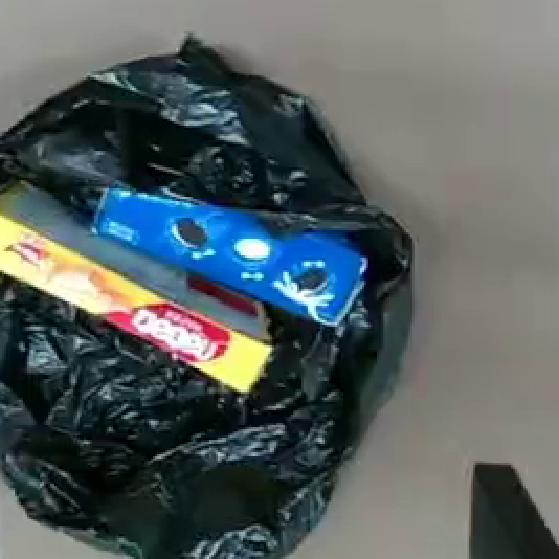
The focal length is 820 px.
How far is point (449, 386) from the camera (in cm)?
63.5
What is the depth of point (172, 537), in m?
0.589
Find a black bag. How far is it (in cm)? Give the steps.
Location: (155, 465)
Opposite edges: (30, 515), (296, 93)
Apparent size = sqrt((296 - 30)**2 + (515 - 93)**2) = 499 px
Physical size ~ 35.8 cm
Depth = focal length * physical size / apparent size = 820 * 35.8 / 499 = 58.8 cm
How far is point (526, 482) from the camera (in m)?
0.663
